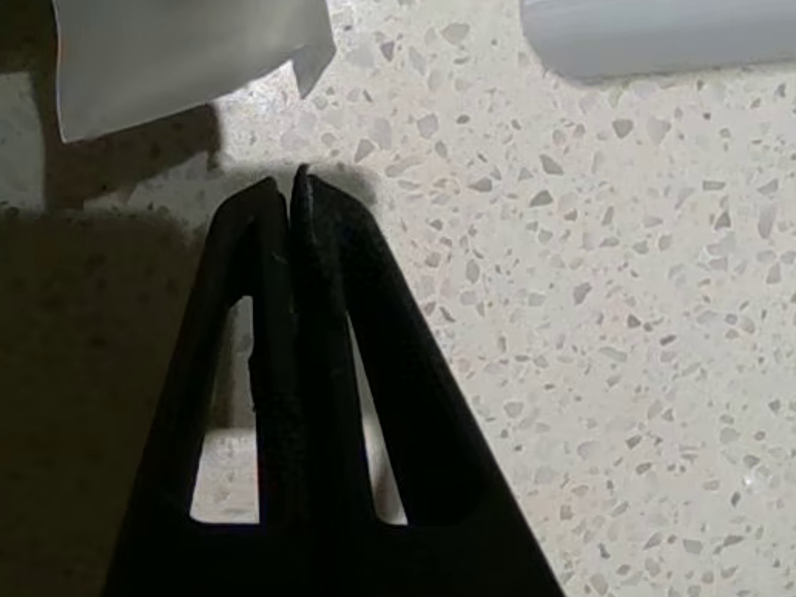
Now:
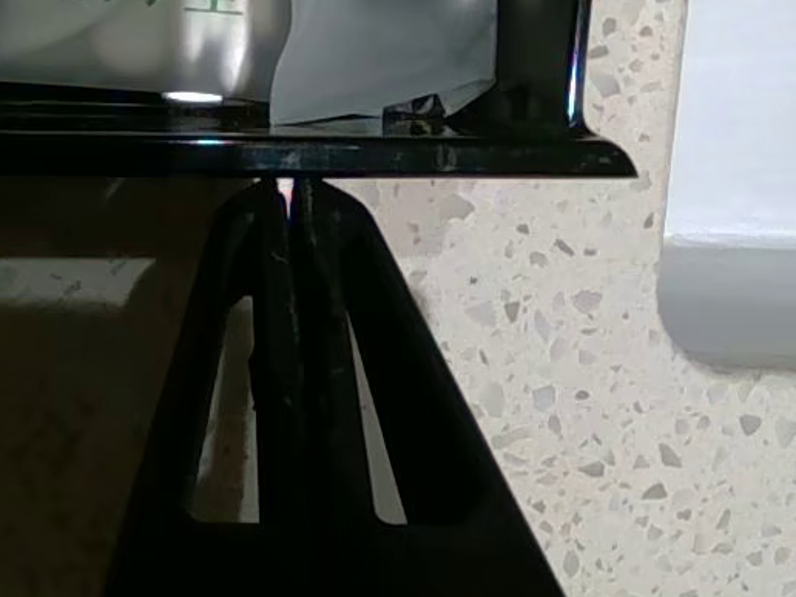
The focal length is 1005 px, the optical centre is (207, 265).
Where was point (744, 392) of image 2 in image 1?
[614, 99]
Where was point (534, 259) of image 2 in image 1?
[402, 1]
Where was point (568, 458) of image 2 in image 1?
[458, 178]
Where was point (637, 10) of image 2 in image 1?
out of view
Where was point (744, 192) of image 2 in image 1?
out of view
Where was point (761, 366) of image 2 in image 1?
[629, 73]
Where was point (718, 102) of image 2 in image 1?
out of view
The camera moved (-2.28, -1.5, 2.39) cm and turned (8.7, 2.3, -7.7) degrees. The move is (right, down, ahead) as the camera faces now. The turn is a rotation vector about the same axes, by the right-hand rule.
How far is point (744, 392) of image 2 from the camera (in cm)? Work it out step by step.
Match in image 1: (614, 99)
Lens distortion: small
Corrected for the turn = (614, 99) rotated by (-8.7, -2.3, 7.7) degrees = (572, 306)
Parallax in x = 572 - 744 = -172 px
Pixels from centre = 572 - 207 = 365 px
Depth = (focal length × move right - pixels from centre × move ahead) / parallax = (1005 × (-2.28) - 365 × 2.39) / (-172) = (-2291.4 - 872.35) / (-172) = -3163.75 / (-172) = 18.4 cm
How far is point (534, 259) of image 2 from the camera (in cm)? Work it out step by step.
Match in image 1: (402, 1)
Lens distortion: small
Corrected for the turn = (402, 1) rotated by (-8.7, -2.3, 7.7) degrees = (378, 185)
Parallax in x = 378 - 534 = -156 px
Pixels from centre = 378 - 207 = 171 px
Depth = (focal length × move right - pixels from centre × move ahead) / parallax = (1005 × (-2.28) - 171 × 2.39) / (-156) = (-2291.4 - 408.69) / (-156) = -2700.09 / (-156) = 17.3 cm
